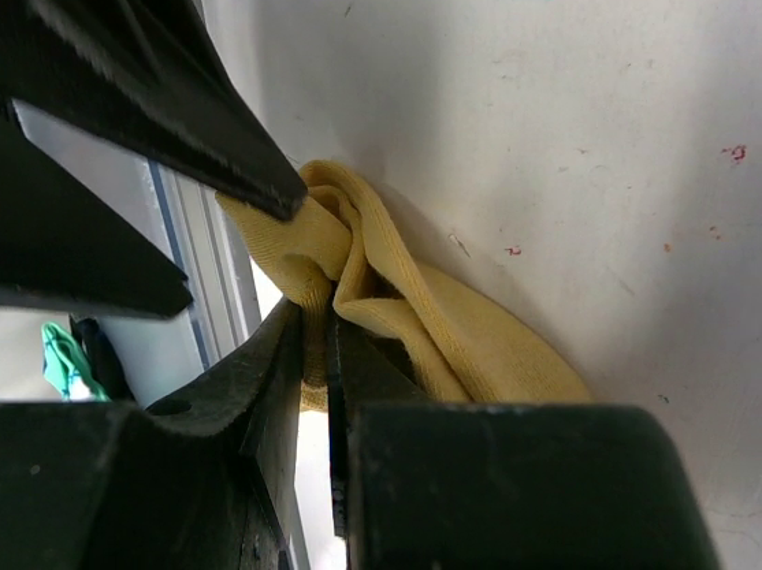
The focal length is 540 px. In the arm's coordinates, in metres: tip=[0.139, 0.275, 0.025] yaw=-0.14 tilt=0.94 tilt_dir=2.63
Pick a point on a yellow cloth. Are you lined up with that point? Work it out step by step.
Yellow cloth: pixel (471, 351)
Spot straight below the gripper: (361, 283)
Offset right in the image: about 0.052 m
Offset up in the image: about 0.024 m (measured in the arm's xy plane; from this camera angle, the point appears below the landing spot)
Image right, in the arm's axes = (cos(yaw), sin(yaw)) = (cos(-0.14), sin(-0.14)) = (0.990, -0.140)
Image up, in the arm's axes = (-sin(yaw), cos(yaw)) = (0.140, 0.990)
Move = offset right * image right + offset up * image up = 0.052 * (0.990, -0.140) + 0.024 * (0.140, 0.990) = (0.055, 0.016) m
Target = tip + move = (0.139, 0.275) + (0.055, 0.016) = (0.194, 0.291) m
Distance to move = sqrt(0.055^2 + 0.016^2) = 0.057 m
Lined up (within 0.02 m)? 0.057 >= 0.02, so no
